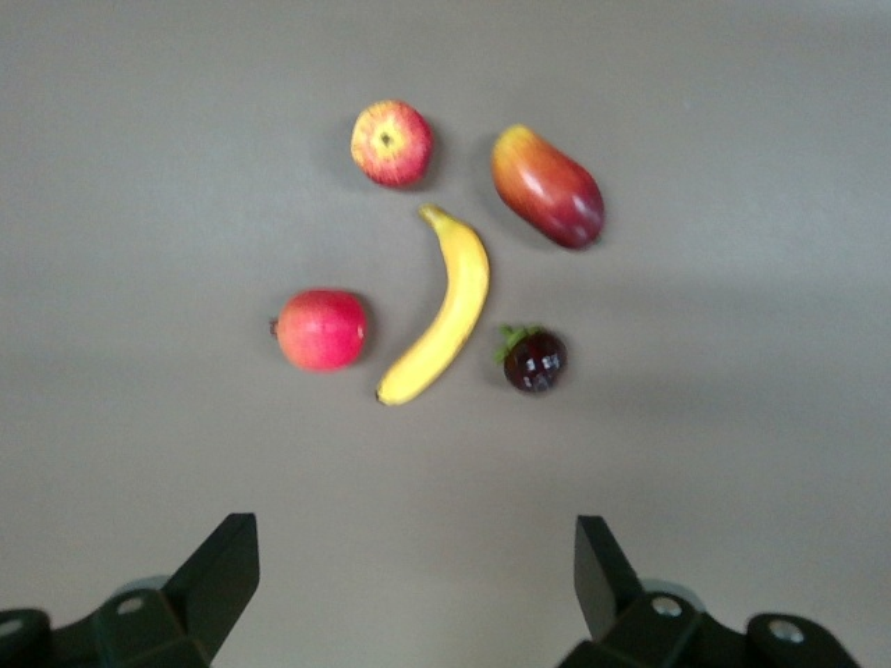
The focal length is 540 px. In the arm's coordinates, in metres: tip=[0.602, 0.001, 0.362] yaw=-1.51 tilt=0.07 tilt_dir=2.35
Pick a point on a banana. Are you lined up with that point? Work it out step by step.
Banana: pixel (432, 354)
Spot straight below the gripper: (458, 352)
Error right in the picture ≈ -0.023 m
Error up in the picture ≈ 0.005 m
Picture right, in the arm's axes = (cos(yaw), sin(yaw)) = (cos(-1.51), sin(-1.51)) = (0.061, -0.998)
Picture up, in the arm's axes = (-sin(yaw), cos(yaw)) = (0.998, 0.061)
Move = error right × picture right + error up × picture up = -0.023 × (0.061, -0.998) + 0.005 × (0.998, 0.061) = (0.004, 0.023) m
Target = tip + move = (0.602, 0.001) + (0.004, 0.023) = (0.606, 0.024) m
Length of the move = √(0.004² + 0.023²) = 0.023 m
Lined up (within 0.02 m)? 0.023 ≥ 0.02, so no
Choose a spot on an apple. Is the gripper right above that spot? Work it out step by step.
Apple: pixel (391, 146)
Spot straight below the gripper: (458, 352)
Error right in the picture ≈ -0.049 m
Error up in the picture ≈ 0.183 m
Picture right, in the arm's axes = (cos(yaw), sin(yaw)) = (cos(-1.51), sin(-1.51)) = (0.061, -0.998)
Picture up, in the arm's axes = (-sin(yaw), cos(yaw)) = (0.998, 0.061)
Move = error right × picture right + error up × picture up = -0.049 × (0.061, -0.998) + 0.183 × (0.998, 0.061) = (0.180, 0.060) m
Target = tip + move = (0.602, 0.001) + (0.180, 0.060) = (0.782, 0.061) m
Length of the move = √(0.180² + 0.060²) = 0.190 m
Lined up (within 0.02 m)? 0.190 ≥ 0.02, so no
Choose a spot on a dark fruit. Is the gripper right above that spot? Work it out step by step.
Dark fruit: pixel (533, 354)
Spot straight below the gripper: (458, 352)
Error right in the picture ≈ 0.068 m
Error up in the picture ≈ 0.006 m
Picture right, in the arm's axes = (cos(yaw), sin(yaw)) = (cos(-1.51), sin(-1.51)) = (0.061, -0.998)
Picture up, in the arm's axes = (-sin(yaw), cos(yaw)) = (0.998, 0.061)
Move = error right × picture right + error up × picture up = 0.068 × (0.061, -0.998) + 0.006 × (0.998, 0.061) = (0.010, -0.067) m
Target = tip + move = (0.602, 0.001) + (0.010, -0.067) = (0.612, -0.066) m
Length of the move = √(0.010² + (-0.067)²) = 0.068 m
Lined up (within 0.02 m)? 0.068 ≥ 0.02, so no
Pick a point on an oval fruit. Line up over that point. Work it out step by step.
Oval fruit: pixel (543, 184)
Spot straight below the gripper: (458, 352)
Error right in the picture ≈ 0.076 m
Error up in the picture ≈ 0.151 m
Picture right, in the arm's axes = (cos(yaw), sin(yaw)) = (cos(-1.51), sin(-1.51)) = (0.061, -0.998)
Picture up, in the arm's axes = (-sin(yaw), cos(yaw)) = (0.998, 0.061)
Move = error right × picture right + error up × picture up = 0.076 × (0.061, -0.998) + 0.151 × (0.998, 0.061) = (0.155, -0.067) m
Target = tip + move = (0.602, 0.001) + (0.155, -0.067) = (0.757, -0.066) m
Length of the move = √(0.155² + (-0.067)²) = 0.169 m
Lined up already (within 0.02 m)? 0.169 ≥ 0.02, so no
